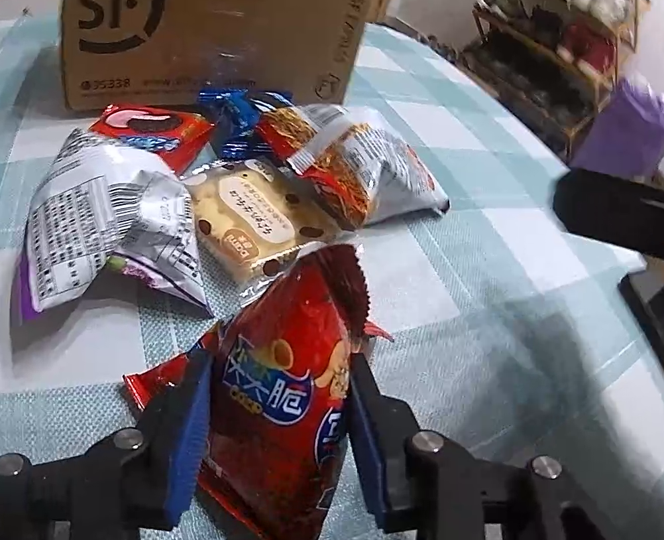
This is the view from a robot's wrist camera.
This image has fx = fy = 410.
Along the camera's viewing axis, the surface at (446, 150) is 0.357 meters out.
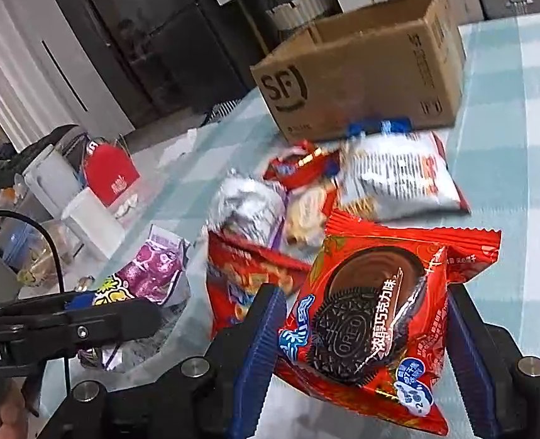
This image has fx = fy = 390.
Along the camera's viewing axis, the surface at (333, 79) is 0.363 meters out.
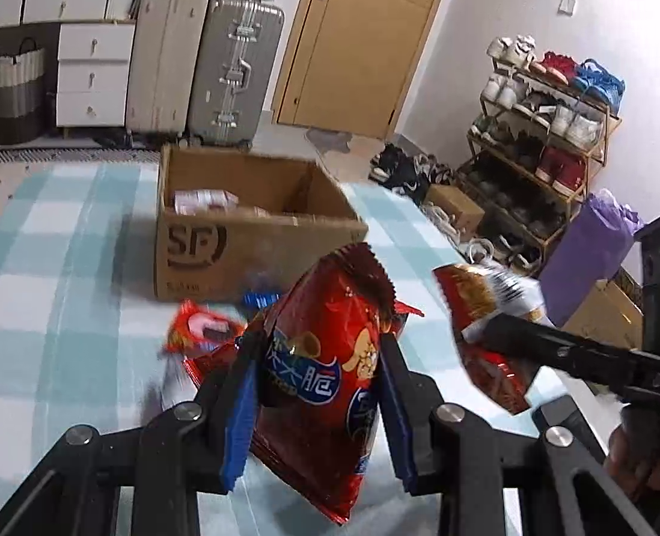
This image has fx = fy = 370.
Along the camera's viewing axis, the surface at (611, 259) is 1.375 meters out.
